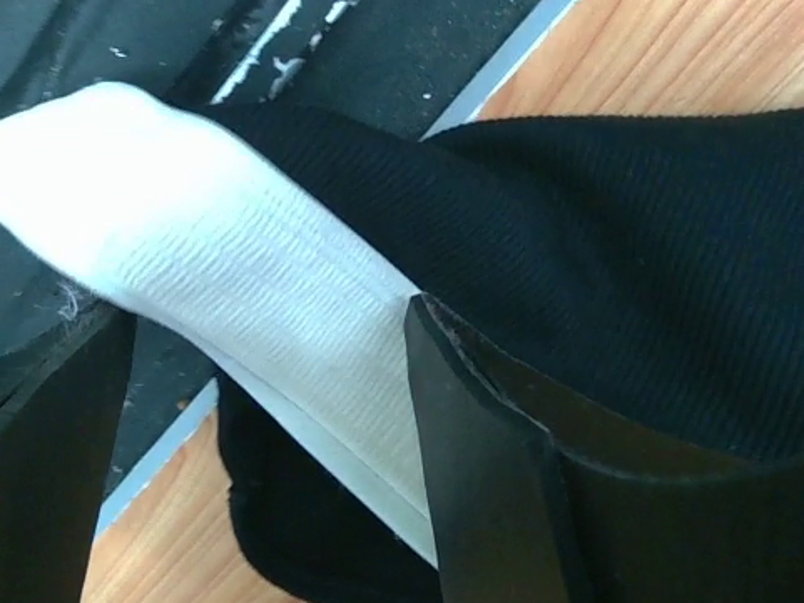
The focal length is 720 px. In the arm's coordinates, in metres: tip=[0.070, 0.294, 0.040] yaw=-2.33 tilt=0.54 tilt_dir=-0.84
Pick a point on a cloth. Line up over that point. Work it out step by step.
Cloth: pixel (739, 271)
Where the gripper would land: (268, 311)
Gap right in the picture: about 0.092 m
Gap up in the picture: about 0.012 m
Picture right, in the arm's axes = (cos(yaw), sin(yaw)) = (cos(-2.33), sin(-2.33)) = (-0.688, -0.725)
Picture up, in the arm's axes = (-sin(yaw), cos(yaw)) = (0.725, -0.688)
Move = gap right * picture right + gap up * picture up = 0.092 * (-0.688, -0.725) + 0.012 * (0.725, -0.688) = (-0.055, -0.075) m
Target = tip + move = (0.070, 0.294) + (-0.055, -0.075) = (0.015, 0.219) m
Distance to move = sqrt((-0.055)^2 + (-0.075)^2) = 0.093 m
Lined up to begin with (within 0.02 m)? 0.093 >= 0.02, so no
